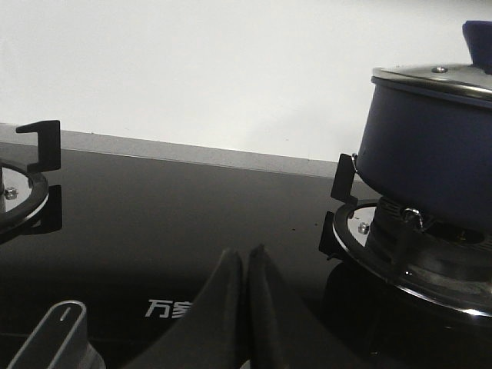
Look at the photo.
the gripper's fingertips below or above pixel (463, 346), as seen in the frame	Above
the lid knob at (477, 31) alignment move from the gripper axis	Right 169 millimeters, up 69 millimeters
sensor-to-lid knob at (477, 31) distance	274 millimeters
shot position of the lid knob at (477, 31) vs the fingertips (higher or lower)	Higher
